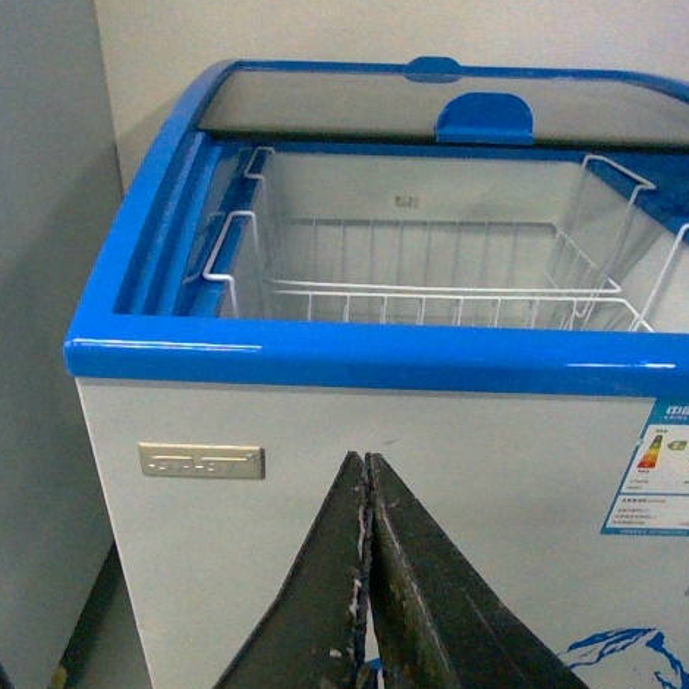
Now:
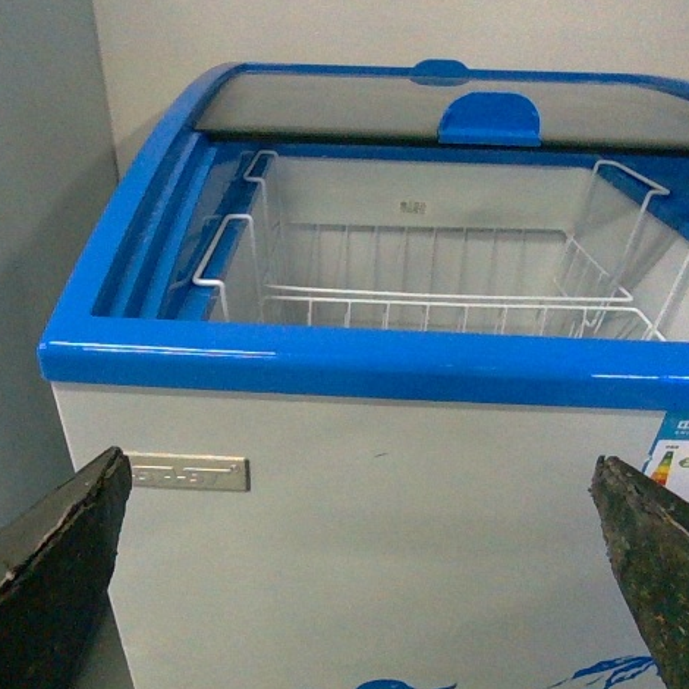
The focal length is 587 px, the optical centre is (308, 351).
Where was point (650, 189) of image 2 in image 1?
[637, 184]
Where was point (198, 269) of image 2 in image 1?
[207, 264]
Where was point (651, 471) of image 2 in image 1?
[642, 454]
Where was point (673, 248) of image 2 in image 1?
[659, 241]
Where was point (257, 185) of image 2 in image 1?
[257, 182]
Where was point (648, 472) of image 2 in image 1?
[639, 455]
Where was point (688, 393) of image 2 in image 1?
[675, 381]
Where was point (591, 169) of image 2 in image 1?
[580, 164]
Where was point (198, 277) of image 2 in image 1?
[208, 273]
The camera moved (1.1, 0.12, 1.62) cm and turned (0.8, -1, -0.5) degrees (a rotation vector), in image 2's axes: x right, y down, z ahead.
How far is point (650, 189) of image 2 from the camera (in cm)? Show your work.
In image 1: (637, 184)
Lens distortion: small
Corrected for the turn = (637, 184) rotated by (-0.8, 1, 0.5) degrees = (651, 194)
Shift in y = 194 - 189 = 5 px, too small to triangulate
Depth: about 60.6 cm
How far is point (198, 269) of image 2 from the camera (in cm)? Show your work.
In image 1: (207, 264)
Lens distortion: small
Corrected for the turn = (207, 264) rotated by (-0.8, 1, 0.5) degrees = (218, 272)
Shift in x = 218 - 198 = 20 px
Pixels from centre = 218 - 308 = -90 px
Depth = (focal length * move right - pixels from centre * move ahead) / shift = (587 * 1.1 - (-90) * 1.62) / 20 = (645.7 - (-145.8)) / 20 = 791.5 / 20 = 39.6 cm
